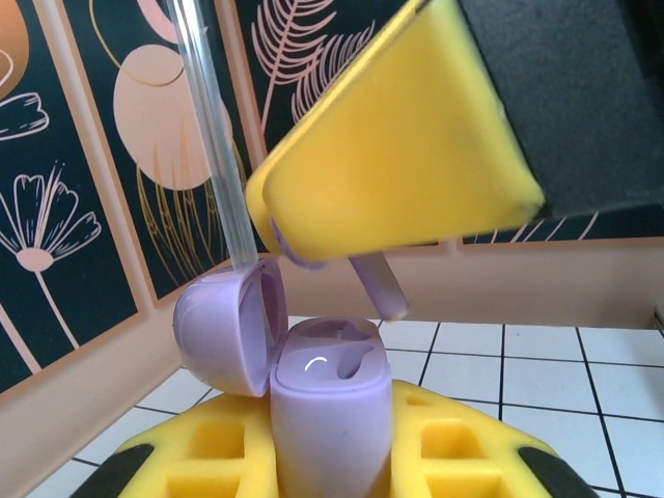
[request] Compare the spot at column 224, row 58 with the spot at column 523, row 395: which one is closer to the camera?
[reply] the spot at column 523, row 395
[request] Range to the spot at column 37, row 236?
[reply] around 52.2 cm
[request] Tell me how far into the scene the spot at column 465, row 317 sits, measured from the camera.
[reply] around 74.6 cm
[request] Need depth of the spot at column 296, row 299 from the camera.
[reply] around 87.6 cm
